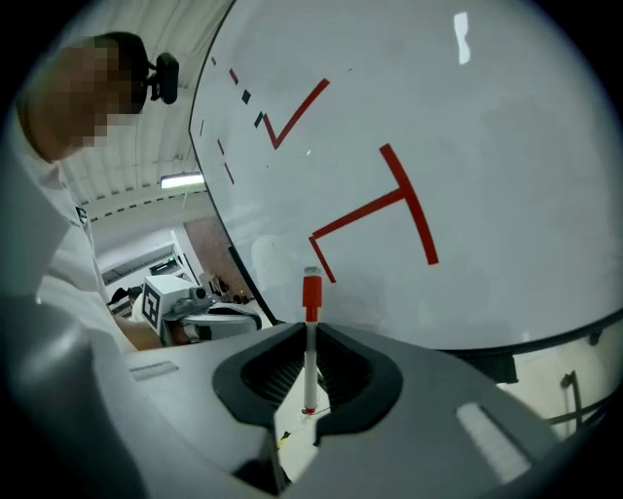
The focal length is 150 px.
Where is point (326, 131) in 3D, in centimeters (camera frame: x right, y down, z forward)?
(1.6, -12.8, 13.5)

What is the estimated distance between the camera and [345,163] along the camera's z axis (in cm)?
14.1

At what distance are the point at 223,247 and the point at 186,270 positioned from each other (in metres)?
2.501

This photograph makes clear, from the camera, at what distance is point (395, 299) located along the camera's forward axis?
165 mm

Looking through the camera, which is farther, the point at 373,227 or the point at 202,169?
the point at 202,169

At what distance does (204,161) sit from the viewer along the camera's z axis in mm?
395

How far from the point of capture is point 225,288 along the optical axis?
4578 millimetres

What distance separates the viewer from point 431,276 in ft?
0.414

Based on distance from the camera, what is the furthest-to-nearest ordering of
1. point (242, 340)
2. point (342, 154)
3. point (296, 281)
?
point (296, 281) → point (342, 154) → point (242, 340)

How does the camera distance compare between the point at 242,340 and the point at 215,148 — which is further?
the point at 215,148

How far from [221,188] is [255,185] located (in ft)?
0.649

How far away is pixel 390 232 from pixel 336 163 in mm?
94

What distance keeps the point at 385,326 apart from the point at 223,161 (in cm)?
48.8

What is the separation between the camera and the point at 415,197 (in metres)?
0.112

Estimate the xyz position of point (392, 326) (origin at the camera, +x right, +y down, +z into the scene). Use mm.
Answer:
(117, 112, 182)

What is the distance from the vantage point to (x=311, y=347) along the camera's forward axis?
0.347ft

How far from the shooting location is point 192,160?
1.572m

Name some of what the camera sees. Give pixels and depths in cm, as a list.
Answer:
- whiteboard marker (310, 336): 10.8 cm
